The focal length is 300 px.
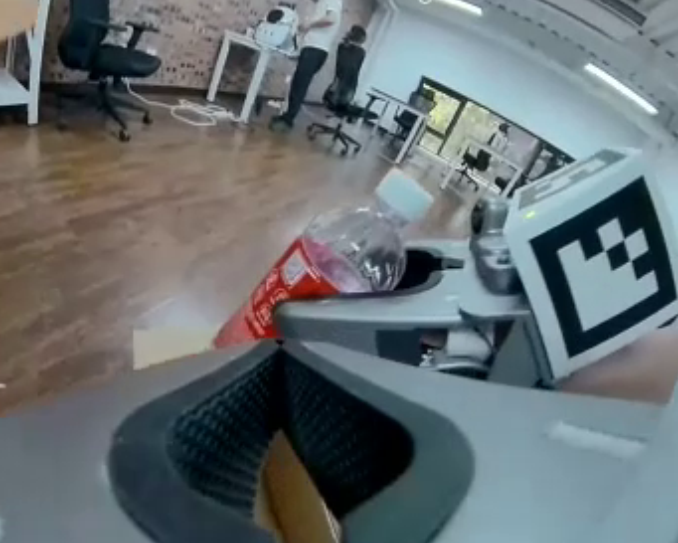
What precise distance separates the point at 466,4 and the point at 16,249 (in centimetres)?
513.0

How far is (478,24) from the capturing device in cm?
370.9

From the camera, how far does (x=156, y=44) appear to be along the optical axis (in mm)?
1723

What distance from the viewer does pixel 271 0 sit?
2422 mm

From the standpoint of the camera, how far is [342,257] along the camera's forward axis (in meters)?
0.16

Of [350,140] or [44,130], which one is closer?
[44,130]

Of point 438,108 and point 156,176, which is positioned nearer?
point 156,176

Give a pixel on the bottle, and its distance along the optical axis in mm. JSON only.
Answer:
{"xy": [327, 267], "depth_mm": 156}

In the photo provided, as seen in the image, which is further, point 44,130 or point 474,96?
point 474,96

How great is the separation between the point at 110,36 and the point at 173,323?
2257mm

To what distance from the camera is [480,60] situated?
14.213 feet

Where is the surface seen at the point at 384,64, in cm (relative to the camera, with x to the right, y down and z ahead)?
(104.1, -384.7, 487.7)

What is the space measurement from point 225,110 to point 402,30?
422.6 cm

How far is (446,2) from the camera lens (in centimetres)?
368.2

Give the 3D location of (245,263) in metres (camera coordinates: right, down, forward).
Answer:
(-0.356, -0.022, 1.123)

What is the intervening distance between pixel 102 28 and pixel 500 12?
217.74 inches

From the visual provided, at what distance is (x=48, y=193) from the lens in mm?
784

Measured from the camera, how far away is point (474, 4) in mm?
2982
